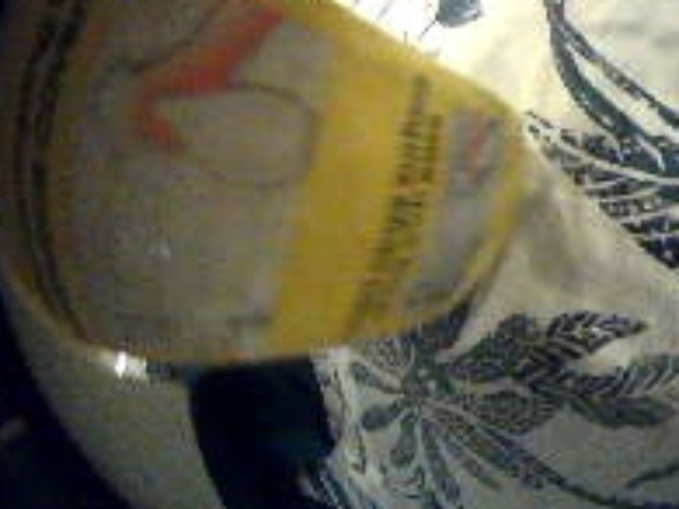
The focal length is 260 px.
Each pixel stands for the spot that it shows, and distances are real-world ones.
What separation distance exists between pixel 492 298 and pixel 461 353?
0.021m

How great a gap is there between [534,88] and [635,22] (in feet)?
0.105

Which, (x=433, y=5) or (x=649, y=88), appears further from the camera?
(x=433, y=5)

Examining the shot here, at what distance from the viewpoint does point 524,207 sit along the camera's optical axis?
0.051 meters

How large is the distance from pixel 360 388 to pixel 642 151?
0.139 m

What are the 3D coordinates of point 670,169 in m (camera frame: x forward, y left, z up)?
(0.019, -0.056, 0.009)

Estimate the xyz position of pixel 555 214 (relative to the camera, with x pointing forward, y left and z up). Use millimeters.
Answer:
(43, -45, 6)

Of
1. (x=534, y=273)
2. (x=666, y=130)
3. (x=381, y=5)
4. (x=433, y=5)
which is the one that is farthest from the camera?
(x=381, y=5)

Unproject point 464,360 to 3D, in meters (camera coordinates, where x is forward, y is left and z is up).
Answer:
(0.071, -0.032, -0.033)

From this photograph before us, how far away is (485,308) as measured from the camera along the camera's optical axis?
63 millimetres

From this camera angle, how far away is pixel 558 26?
0.032 meters

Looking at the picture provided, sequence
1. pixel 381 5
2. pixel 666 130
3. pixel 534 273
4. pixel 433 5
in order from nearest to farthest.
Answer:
pixel 666 130 → pixel 534 273 → pixel 433 5 → pixel 381 5

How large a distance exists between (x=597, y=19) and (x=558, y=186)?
0.046 m

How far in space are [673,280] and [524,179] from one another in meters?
0.041

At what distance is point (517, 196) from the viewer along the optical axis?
0.165 ft

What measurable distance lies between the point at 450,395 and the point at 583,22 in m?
0.114

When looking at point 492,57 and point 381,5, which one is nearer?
point 492,57

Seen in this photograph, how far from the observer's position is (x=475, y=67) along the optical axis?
0.060 m

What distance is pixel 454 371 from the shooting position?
7.5 centimetres

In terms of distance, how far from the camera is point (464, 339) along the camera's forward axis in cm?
7.0

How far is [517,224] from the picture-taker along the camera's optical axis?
0.053 m

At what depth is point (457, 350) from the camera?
0.073 m

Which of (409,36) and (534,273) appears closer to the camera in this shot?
(534,273)
